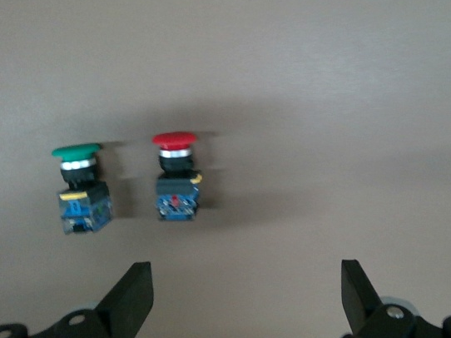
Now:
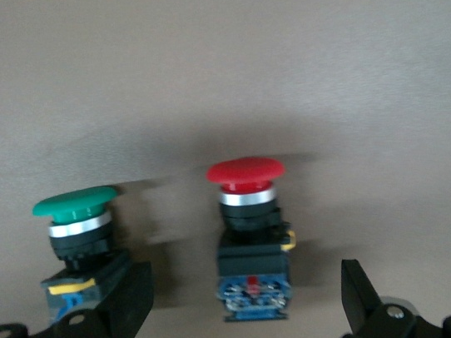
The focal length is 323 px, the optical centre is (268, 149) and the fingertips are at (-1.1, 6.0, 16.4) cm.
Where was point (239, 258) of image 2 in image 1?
[168, 186]
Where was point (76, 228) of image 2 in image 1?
[76, 165]
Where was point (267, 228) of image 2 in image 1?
[185, 171]
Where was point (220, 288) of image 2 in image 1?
[156, 202]
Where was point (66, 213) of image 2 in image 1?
[71, 156]
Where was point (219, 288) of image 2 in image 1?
[156, 202]
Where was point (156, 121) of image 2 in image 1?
[124, 107]
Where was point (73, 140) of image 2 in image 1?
[73, 114]
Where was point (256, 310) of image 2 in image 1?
[176, 215]
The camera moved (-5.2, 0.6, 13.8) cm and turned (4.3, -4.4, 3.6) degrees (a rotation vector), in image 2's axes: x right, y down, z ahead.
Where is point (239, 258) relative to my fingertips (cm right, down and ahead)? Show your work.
Match in image 1: (168, 186)
Lens distortion: small
Corrected for the turn = (168, 186) rotated by (-4.3, 4.4, -3.6) degrees = (197, 215)
Shift in y = 215 - 258 = -43 px
Pixels from centre = 215 - 149 = 66 px
Depth = (focal length × move down - pixels from centre × move ahead) / shift = (323 × 0.6 - 66 × 13.8) / (-43) = (193.8 - 910.8) / (-43) = -717 / (-43) = 16.7 cm
Right of the camera = (x - centre x) × depth / focal length = (239 - 268) × 16.7 / 323 = -1.5 cm
Down from the camera = (y - centre y) × depth / focal length = (258 - 149) × 16.7 / 323 = 5.6 cm
Offset = (right, down, depth) - fingertips = (-1.5, 5.6, 16.7) - (-1.1, 6.0, 16.4) = (-0.4, -0.4, 0.3) cm
Between the fingers? yes
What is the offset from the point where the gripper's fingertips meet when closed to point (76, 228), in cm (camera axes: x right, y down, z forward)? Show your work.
Match in image 1: (76, 165)
Lens distortion: small
Corrected for the turn = (76, 165) rotated by (-4.3, 4.4, -3.6) degrees = (109, 199)
Shift in x = 109 - 76 = 33 px
Pixels from centre = 109 - 268 = -159 px
Depth = (focal length × move right - pixels from centre × move ahead) / shift = (323 × (-5.2) - (-159) × 13.8) / 33 = (-1679.6 - (-2194.2)) / 33 = 514.6 / 33 = 15.6 cm
Right of the camera = (x - centre x) × depth / focal length = (76 - 268) × 15.6 / 323 = -9.3 cm
Down from the camera = (y - centre y) × depth / focal length = (228 - 149) × 15.6 / 323 = 3.8 cm
Offset = (right, down, depth) - fingertips = (-9.3, 3.8, 15.6) - (-1.1, 6.0, 16.4) = (-8.2, -2.2, -0.8) cm
Between the fingers? no
